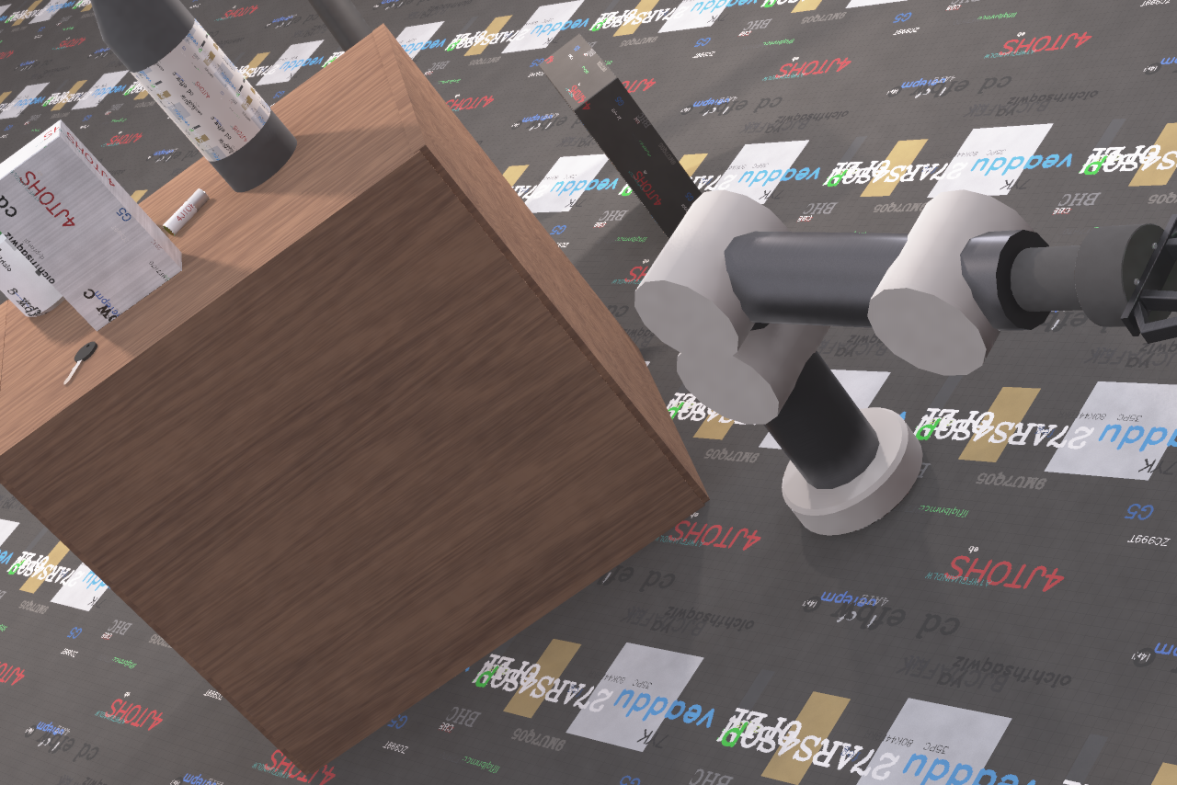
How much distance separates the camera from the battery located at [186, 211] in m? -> 2.03 m
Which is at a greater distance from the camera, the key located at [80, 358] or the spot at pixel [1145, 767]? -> The key located at [80, 358]
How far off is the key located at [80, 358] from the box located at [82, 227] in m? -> 0.12 m
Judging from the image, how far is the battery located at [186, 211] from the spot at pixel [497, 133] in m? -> 0.98 m
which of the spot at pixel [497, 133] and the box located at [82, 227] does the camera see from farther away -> The spot at pixel [497, 133]
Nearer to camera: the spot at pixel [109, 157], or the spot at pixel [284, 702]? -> The spot at pixel [284, 702]
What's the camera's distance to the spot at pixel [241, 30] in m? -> 3.95 m
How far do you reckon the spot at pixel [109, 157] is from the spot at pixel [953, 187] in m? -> 2.07 m
